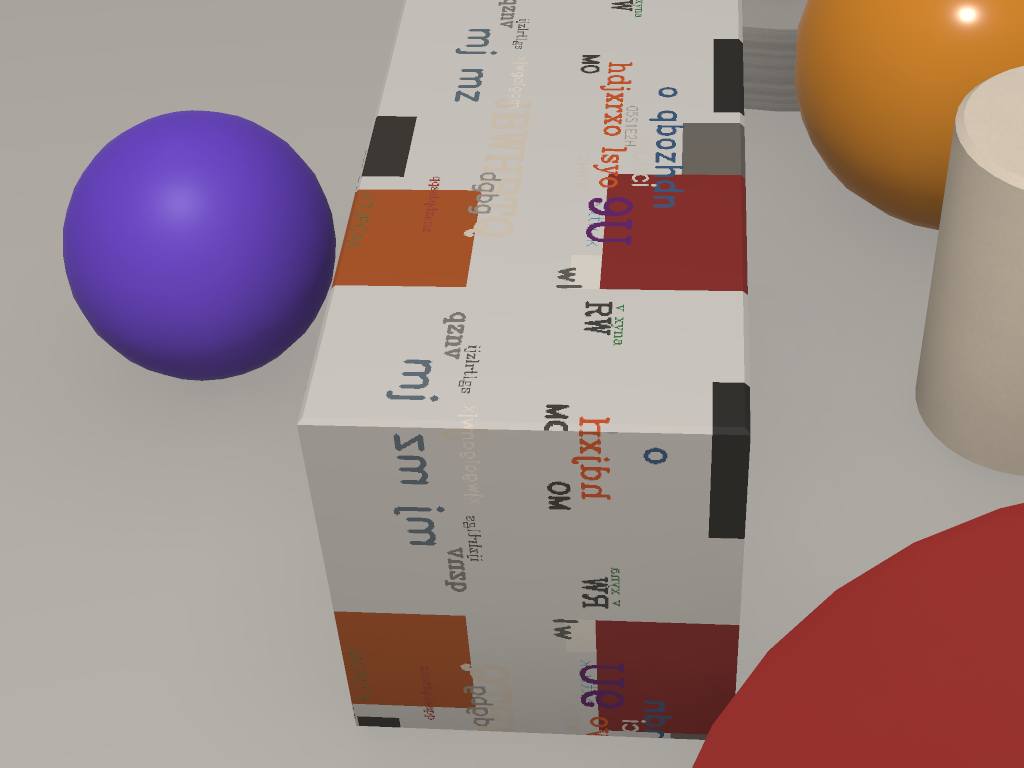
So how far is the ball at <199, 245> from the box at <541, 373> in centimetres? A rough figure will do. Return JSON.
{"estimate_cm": 10}
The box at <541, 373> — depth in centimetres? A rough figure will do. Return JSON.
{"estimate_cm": 26}
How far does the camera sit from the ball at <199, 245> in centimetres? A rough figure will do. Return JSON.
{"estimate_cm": 33}
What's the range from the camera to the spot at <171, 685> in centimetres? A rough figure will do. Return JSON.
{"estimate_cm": 31}
